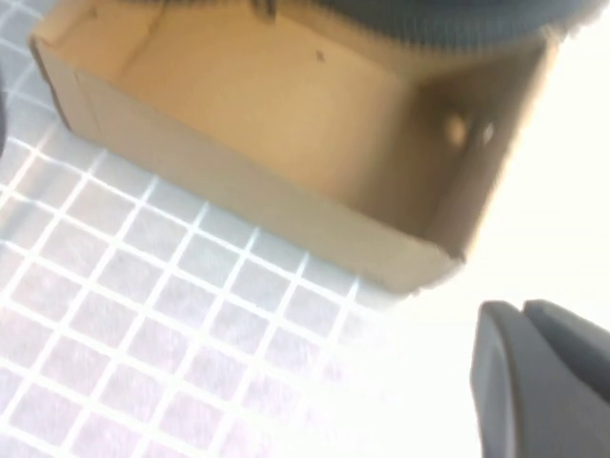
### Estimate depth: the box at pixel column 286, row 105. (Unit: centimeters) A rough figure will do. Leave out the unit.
52

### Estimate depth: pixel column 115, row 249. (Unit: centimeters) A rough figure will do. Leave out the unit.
46

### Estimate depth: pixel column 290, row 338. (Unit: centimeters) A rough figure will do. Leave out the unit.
46

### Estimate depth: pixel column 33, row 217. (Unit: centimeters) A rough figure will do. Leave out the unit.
46

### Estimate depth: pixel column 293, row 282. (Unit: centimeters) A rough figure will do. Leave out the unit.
48

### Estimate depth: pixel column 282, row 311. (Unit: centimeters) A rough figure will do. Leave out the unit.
47

